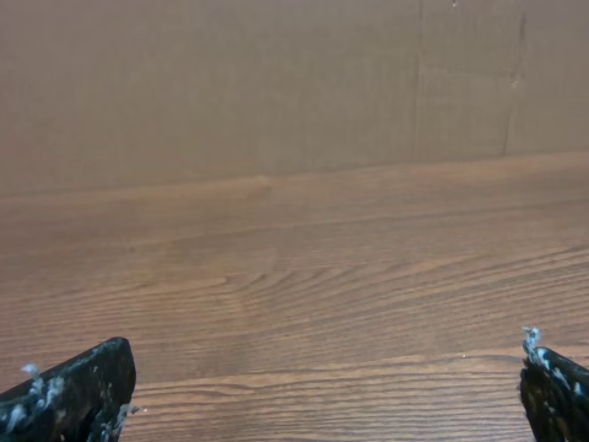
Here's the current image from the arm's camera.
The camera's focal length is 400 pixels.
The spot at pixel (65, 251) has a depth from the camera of 49.4cm.
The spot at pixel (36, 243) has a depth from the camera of 52.1cm.
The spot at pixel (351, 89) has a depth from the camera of 56.4cm.
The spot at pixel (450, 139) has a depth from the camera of 59.5cm.
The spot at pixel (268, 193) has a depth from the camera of 57.1cm.
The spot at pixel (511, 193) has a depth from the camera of 49.2cm.
